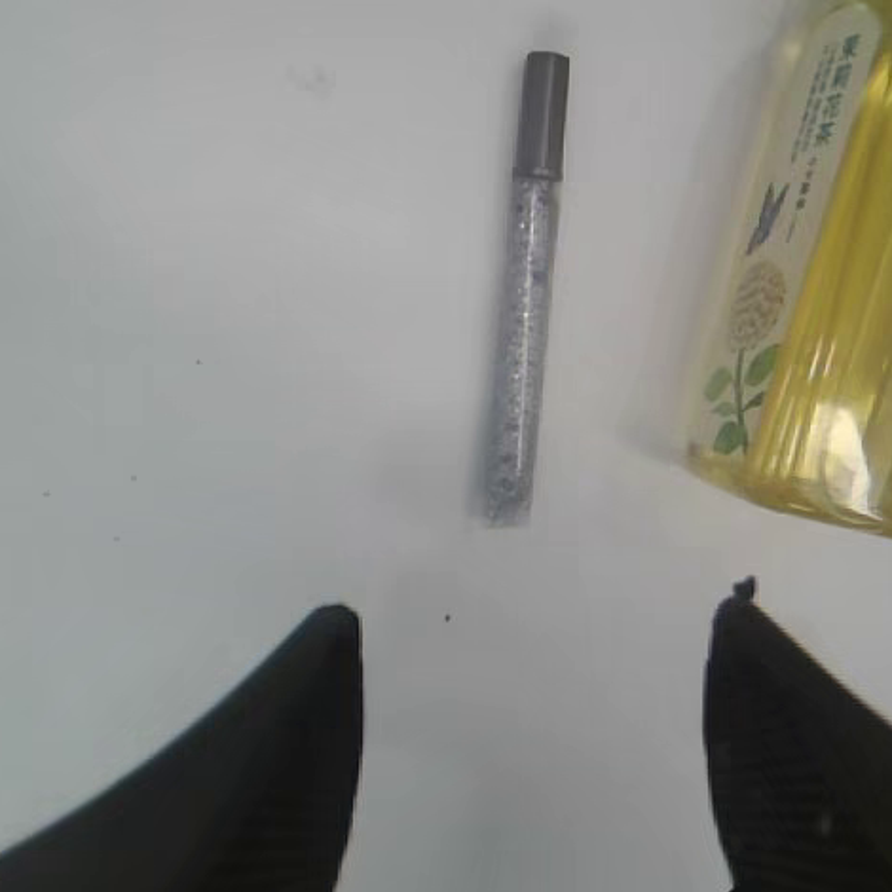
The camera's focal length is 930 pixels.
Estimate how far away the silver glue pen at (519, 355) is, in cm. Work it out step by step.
Physical size ≈ 12.8 cm
Edges: (504, 526), (548, 52)
Size in pixels = √((548 - 504)² + (526 - 52)²) = 476 px
Distance from the camera = focal length × physical size / size in pixels = 930 × 12.8 / 476 = 25.0 cm
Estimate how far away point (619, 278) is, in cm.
26.8
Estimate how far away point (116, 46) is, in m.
0.23
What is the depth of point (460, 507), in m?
0.27
